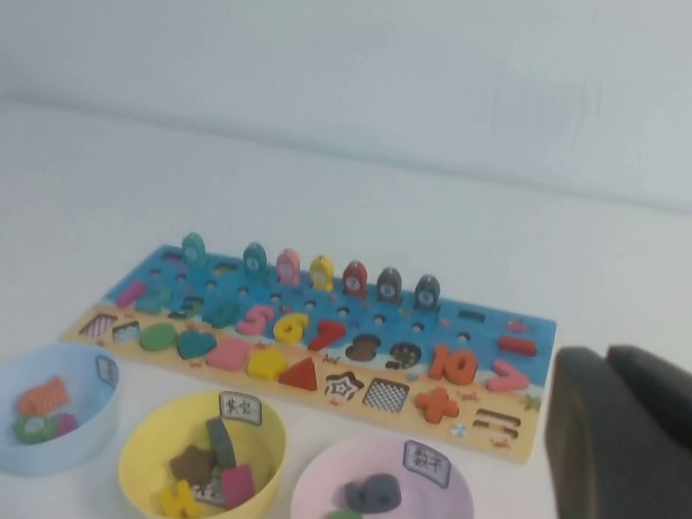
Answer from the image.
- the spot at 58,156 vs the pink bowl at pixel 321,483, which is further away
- The spot at 58,156.
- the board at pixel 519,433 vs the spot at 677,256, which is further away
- The spot at 677,256.
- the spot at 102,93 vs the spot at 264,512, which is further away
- The spot at 102,93.
